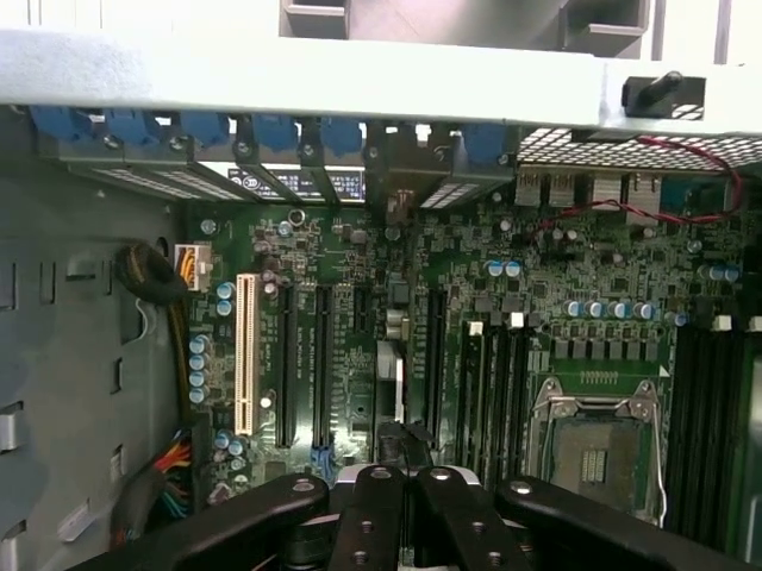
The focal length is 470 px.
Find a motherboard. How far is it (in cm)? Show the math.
Pixel: (493, 327)
Edges: (191, 337), (679, 359)
Span in the image = sqrt((679 - 191)**2 + (359 - 337)**2) = 488 px
Physical span ~ 27.4 cm
Depth = focal length * physical span / span in the image = 470 * 27.4 / 488 = 26.4 cm
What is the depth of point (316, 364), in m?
0.260
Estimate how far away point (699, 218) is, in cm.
26.2
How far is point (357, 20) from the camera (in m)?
0.263
